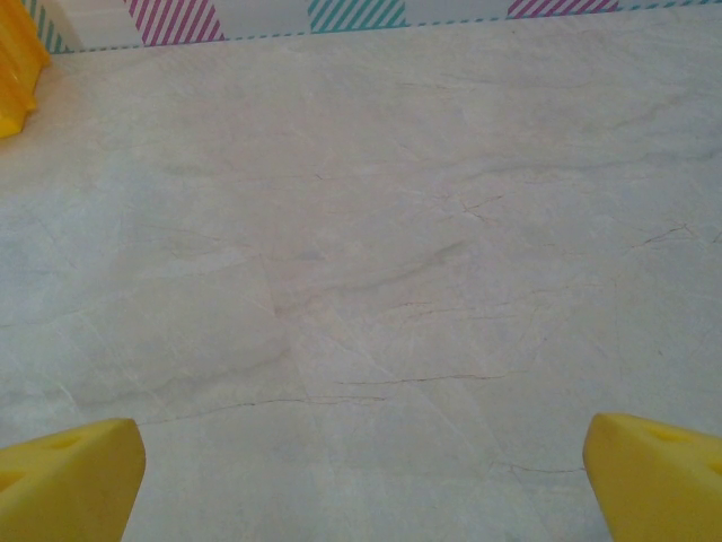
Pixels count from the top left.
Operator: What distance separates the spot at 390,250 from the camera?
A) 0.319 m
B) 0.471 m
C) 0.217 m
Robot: C) 0.217 m
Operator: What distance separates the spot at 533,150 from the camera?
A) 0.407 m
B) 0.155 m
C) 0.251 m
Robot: C) 0.251 m
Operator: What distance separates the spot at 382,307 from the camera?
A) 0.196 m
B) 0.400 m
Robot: A) 0.196 m
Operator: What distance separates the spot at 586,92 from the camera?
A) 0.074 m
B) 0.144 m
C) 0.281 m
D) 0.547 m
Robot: C) 0.281 m
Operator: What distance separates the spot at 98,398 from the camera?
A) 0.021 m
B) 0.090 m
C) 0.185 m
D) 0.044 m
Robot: C) 0.185 m
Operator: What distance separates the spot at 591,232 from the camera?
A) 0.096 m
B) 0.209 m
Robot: B) 0.209 m
